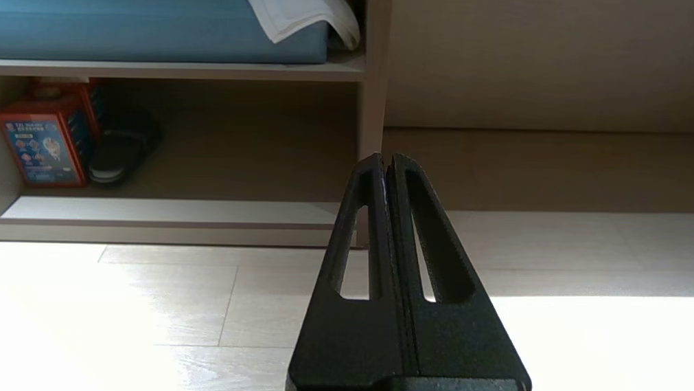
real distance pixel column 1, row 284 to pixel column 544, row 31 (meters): 1.432
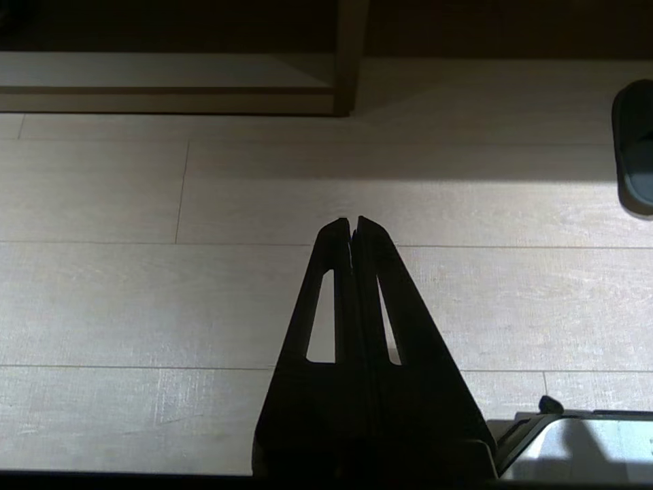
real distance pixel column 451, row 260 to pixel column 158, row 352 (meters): 0.476
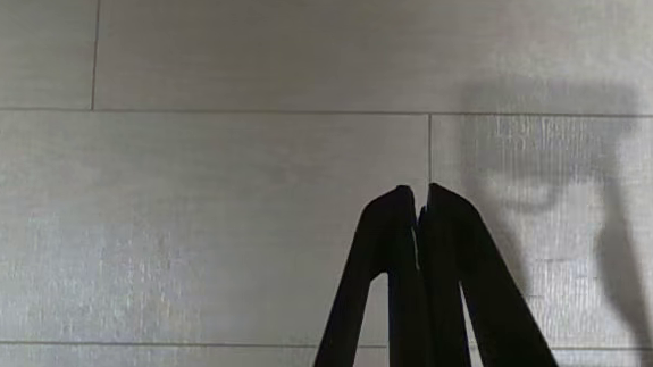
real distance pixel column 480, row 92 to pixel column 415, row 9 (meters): 0.091
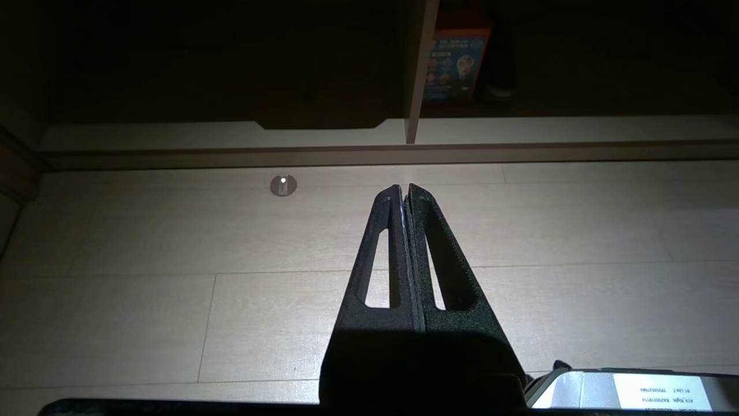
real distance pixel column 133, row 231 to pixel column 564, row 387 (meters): 0.819
